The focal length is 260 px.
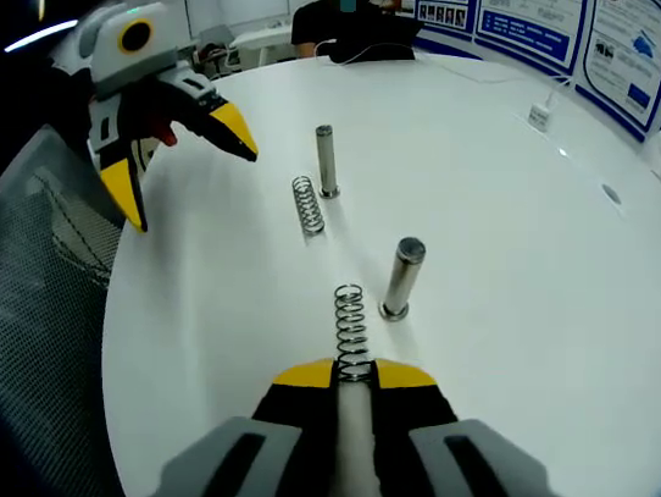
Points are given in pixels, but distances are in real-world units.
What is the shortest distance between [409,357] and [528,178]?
0.741 ft

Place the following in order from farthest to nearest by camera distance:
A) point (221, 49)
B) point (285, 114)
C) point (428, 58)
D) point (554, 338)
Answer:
point (221, 49), point (428, 58), point (285, 114), point (554, 338)

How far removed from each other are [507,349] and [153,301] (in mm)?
237

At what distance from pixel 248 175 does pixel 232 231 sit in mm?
70

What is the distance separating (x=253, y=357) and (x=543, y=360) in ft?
0.57

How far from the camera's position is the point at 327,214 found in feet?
0.62

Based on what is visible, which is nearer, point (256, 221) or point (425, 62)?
point (256, 221)

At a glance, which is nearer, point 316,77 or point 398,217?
point 398,217

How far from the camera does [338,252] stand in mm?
167

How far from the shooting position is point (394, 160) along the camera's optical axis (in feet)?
0.74

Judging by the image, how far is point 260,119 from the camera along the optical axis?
12.16 inches

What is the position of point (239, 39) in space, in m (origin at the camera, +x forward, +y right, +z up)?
(1.549, -0.834, 1.747)

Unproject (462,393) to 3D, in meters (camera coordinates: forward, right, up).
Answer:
(0.106, 0.067, -0.077)

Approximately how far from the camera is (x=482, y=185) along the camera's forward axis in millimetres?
199

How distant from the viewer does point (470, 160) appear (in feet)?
0.73

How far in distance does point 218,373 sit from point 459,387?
131 millimetres

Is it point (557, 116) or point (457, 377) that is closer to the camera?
point (457, 377)

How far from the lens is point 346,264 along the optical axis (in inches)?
6.36

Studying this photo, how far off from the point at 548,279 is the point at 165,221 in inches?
12.63

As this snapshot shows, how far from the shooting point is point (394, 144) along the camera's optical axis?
24.3 centimetres

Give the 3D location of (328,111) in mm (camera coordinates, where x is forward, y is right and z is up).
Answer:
(303, -6, 178)

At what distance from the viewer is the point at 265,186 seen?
0.705 ft

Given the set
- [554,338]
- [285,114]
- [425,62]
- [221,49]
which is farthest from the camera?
[221,49]
